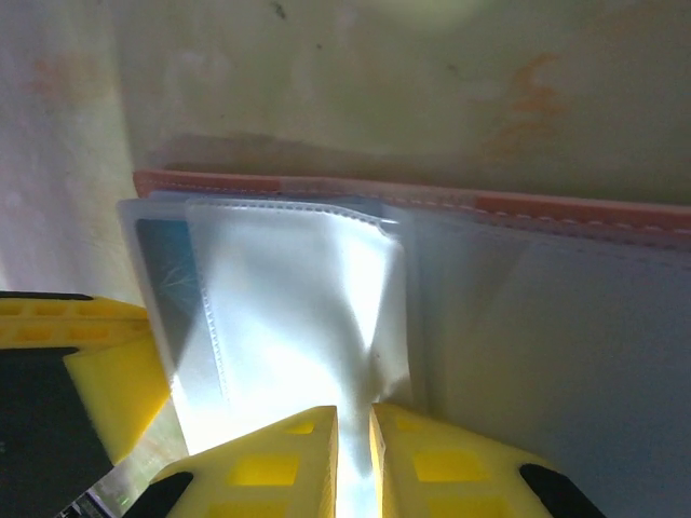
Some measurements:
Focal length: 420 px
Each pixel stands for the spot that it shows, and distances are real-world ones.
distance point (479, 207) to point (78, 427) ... 0.111 m.
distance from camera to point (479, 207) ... 0.068 m.
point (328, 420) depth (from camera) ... 0.081 m.
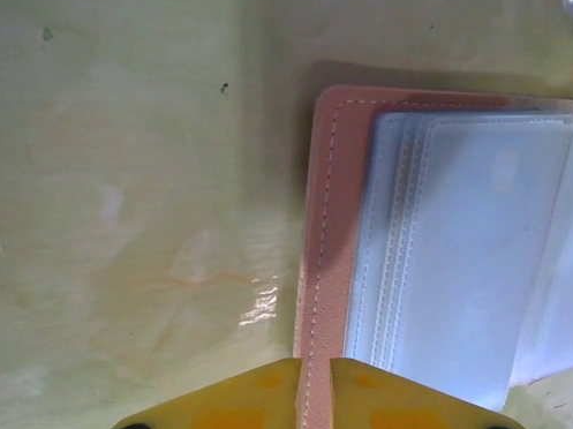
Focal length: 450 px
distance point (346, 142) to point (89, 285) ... 0.056 m.
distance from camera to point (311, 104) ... 0.093 m.
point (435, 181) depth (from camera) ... 0.101 m.
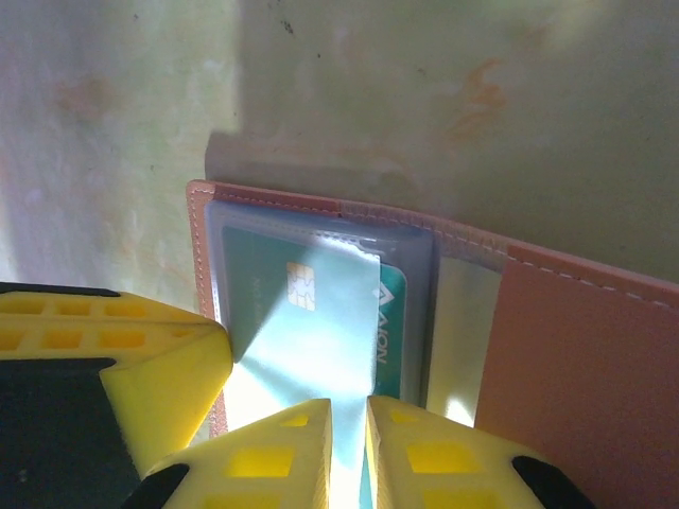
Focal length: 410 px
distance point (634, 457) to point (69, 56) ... 0.215 m.
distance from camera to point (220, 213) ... 0.111 m.
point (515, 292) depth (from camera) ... 0.074 m.
